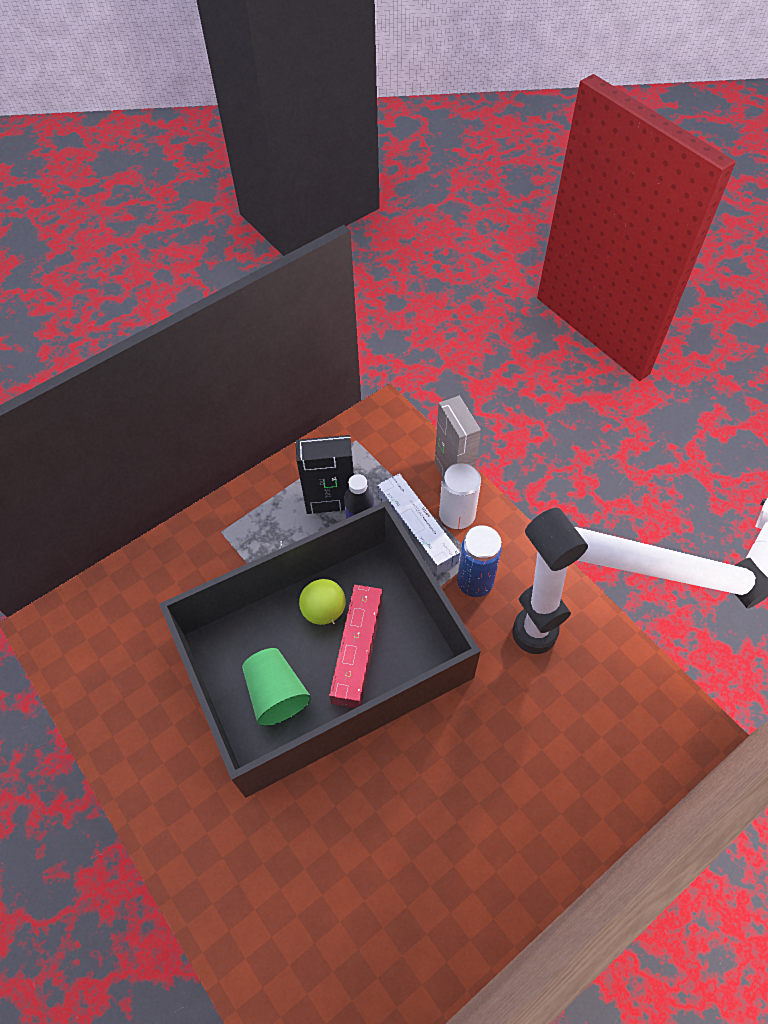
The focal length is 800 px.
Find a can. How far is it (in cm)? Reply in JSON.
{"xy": [459, 495], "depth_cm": 134.3}
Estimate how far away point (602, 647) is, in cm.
132.4
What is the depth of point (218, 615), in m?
1.346
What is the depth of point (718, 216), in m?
2.802
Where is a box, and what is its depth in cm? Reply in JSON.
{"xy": [455, 435], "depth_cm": 134.2}
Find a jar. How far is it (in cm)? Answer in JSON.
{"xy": [479, 561], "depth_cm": 126.3}
